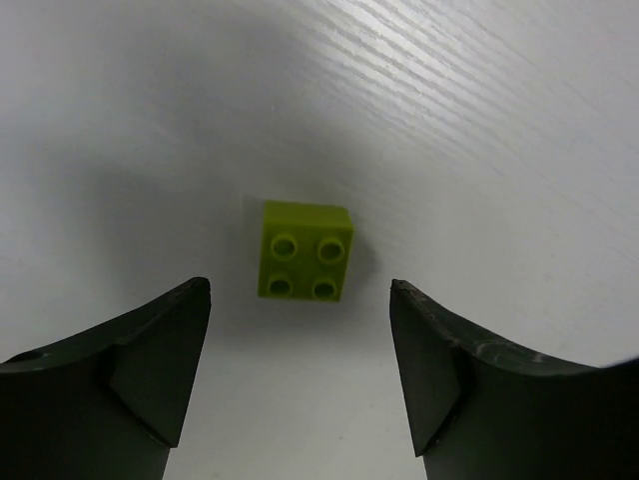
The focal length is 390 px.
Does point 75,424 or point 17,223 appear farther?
point 17,223

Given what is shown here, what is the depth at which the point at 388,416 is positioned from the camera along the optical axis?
208 mm

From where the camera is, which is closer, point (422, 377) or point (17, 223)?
point (422, 377)

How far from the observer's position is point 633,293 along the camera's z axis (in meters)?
0.182

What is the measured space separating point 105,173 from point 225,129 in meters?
0.046

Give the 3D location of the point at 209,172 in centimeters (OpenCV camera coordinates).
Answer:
(-3.7, -2.6, 14.1)

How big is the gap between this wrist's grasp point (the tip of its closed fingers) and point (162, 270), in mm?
56

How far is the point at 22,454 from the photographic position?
0.195ft

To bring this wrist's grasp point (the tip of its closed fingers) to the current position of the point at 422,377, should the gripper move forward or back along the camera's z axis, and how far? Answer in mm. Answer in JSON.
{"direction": "back", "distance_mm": 45}

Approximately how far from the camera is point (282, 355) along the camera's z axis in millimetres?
183

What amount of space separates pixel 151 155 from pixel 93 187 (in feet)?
0.083

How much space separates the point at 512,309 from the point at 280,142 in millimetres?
131

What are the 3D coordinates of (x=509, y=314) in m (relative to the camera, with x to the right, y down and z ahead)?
(0.092, 0.033, 0.182)

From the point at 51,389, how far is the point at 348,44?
0.396 feet

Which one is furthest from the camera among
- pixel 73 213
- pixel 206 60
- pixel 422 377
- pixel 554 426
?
pixel 73 213

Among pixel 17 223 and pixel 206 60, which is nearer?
pixel 206 60

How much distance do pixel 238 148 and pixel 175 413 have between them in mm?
88

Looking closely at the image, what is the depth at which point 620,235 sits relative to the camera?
0.166m

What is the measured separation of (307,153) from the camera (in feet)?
0.462

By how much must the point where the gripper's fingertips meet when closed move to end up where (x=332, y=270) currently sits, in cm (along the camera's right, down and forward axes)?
(1.3, -0.7, -0.6)

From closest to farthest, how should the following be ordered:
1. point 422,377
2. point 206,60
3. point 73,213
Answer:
point 422,377 < point 206,60 < point 73,213

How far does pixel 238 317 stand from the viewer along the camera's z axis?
17.2 centimetres

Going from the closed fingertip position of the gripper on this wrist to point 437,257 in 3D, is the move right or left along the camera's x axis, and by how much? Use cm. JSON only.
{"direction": "right", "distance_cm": 5.8}

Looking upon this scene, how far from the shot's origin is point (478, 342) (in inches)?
3.38

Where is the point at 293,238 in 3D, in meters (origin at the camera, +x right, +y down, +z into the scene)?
(-0.006, -0.002, 0.134)

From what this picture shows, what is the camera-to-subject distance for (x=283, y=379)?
190 mm

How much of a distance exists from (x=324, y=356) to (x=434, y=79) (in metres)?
0.126
